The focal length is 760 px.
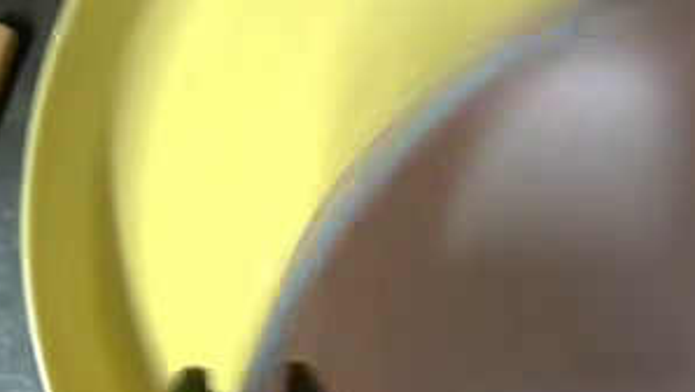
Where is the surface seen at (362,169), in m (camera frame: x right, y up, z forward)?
(0.002, 0.005, 0.129)

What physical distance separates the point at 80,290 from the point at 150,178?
2.3 cm

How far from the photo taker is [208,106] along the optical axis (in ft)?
0.43

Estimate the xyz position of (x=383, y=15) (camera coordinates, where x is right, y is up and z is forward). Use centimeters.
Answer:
(0.6, 3.2, 13.2)

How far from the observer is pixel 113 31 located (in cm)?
12.3

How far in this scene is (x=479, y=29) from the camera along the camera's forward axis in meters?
0.13

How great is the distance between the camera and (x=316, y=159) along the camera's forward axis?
13.4 centimetres

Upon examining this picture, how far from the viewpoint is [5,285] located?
0.456 ft

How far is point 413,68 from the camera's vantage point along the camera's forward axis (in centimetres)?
13.3

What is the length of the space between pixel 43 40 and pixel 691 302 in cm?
12.0

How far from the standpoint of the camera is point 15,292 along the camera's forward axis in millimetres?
139

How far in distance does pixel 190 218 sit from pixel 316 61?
35mm

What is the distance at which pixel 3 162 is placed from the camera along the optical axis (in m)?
0.14

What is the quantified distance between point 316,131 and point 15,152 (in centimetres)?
5.8
